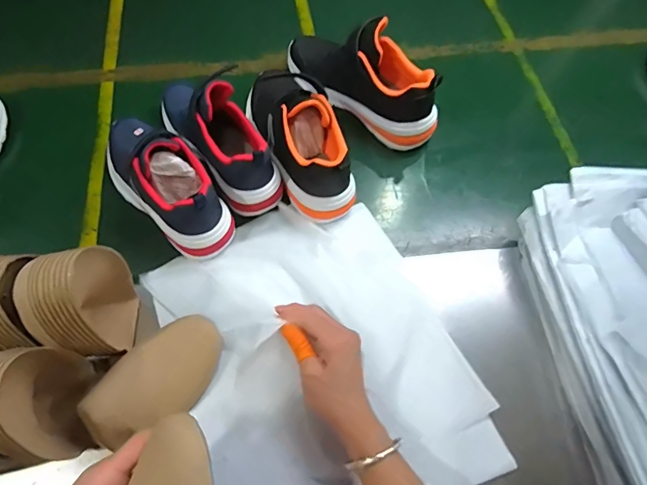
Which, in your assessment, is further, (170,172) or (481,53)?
(481,53)

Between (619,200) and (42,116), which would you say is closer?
(619,200)

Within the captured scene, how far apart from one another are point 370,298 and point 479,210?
0.720ft

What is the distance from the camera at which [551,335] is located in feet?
1.63

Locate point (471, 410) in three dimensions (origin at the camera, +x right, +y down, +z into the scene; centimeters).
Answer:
(14.9, 17.2, 45.6)

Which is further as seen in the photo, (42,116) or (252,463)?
(42,116)

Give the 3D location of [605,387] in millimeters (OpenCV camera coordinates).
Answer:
(267, 139, 441)

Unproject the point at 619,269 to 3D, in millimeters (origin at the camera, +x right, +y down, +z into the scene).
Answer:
(307, 28, 482)

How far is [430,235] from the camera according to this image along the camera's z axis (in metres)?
0.59

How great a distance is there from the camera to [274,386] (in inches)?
17.36

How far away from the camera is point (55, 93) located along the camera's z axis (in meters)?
0.63

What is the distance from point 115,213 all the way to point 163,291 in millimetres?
145

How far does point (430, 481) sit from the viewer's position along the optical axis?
428mm

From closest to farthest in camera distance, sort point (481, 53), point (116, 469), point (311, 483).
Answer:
1. point (116, 469)
2. point (311, 483)
3. point (481, 53)

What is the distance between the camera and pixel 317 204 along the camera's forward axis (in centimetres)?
55.8

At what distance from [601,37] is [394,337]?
67.6 cm

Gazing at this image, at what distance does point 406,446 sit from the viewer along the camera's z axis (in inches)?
17.33

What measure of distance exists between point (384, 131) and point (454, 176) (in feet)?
0.39

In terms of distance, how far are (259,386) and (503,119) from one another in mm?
545

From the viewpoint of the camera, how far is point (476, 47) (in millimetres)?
752

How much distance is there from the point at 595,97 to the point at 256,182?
2.104 feet

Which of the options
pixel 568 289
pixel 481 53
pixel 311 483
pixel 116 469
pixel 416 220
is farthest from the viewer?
pixel 481 53

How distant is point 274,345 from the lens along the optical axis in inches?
17.73
